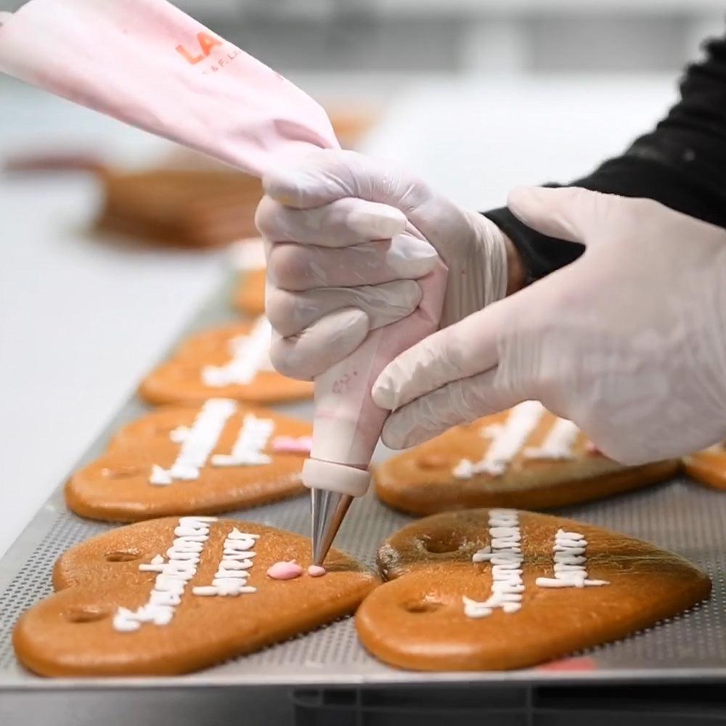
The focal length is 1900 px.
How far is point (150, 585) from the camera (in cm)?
82.6
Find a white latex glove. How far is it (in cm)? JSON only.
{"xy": [362, 254], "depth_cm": 85.4}
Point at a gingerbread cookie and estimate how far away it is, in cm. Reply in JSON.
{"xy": [178, 598], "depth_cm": 81.1}
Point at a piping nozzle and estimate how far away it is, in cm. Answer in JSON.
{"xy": [330, 499], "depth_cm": 84.4}
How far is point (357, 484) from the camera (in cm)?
83.8
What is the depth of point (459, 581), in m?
0.83
